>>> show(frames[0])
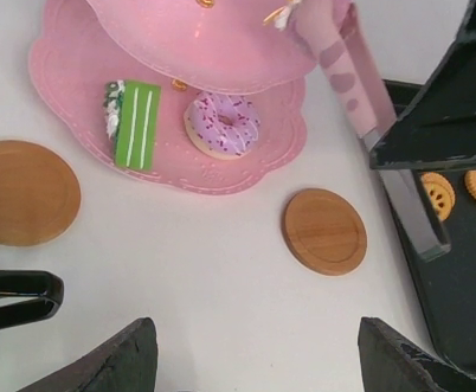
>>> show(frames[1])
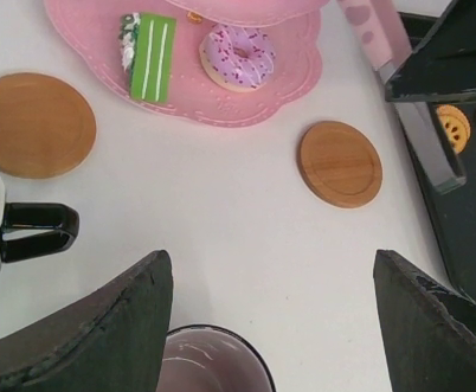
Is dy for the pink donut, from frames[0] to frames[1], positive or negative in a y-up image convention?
positive
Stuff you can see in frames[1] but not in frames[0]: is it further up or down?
down
